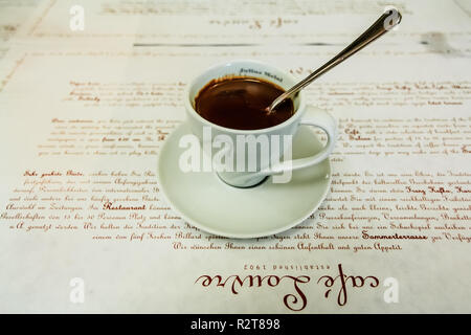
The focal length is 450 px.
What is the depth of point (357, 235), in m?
0.326
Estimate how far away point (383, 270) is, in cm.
30.7
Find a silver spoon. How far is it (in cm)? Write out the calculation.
Location: (345, 52)
Opposite edges: (267, 110), (399, 13)
Span in the image = sqrt((399 - 267)^2 + (110 - 13)^2) = 164 px
Physical span ≈ 10.9 cm
Distance from the camera = focal length * physical span / span in the image = 450 * 10.9 / 164 = 29.9 cm
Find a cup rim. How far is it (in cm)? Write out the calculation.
Location: (241, 130)
Opposite edges: (184, 95), (305, 105)
Span in the image = sqrt((305 - 184)^2 + (105 - 95)^2) = 121 px
Physical span ≈ 8.4 cm
Distance from the camera = focal length * physical span / span in the image = 450 * 8.4 / 121 = 31.2 cm
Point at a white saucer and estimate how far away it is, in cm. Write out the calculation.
Location: (243, 203)
Opposite edges: (161, 191), (327, 193)
Span in the image = sqrt((327 - 161)^2 + (193 - 191)^2) = 166 px
Physical span ≈ 12.4 cm
Distance from the camera = focal length * physical span / span in the image = 450 * 12.4 / 166 = 33.6 cm
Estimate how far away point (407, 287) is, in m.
0.299
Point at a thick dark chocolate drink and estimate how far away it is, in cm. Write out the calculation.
Location: (242, 104)
Opposite edges: (195, 99), (293, 108)
Span in the image = sqrt((293 - 195)^2 + (108 - 99)^2) = 98 px
Physical span ≈ 7.5 cm
Distance from the camera = focal length * physical span / span in the image = 450 * 7.5 / 98 = 34.4 cm
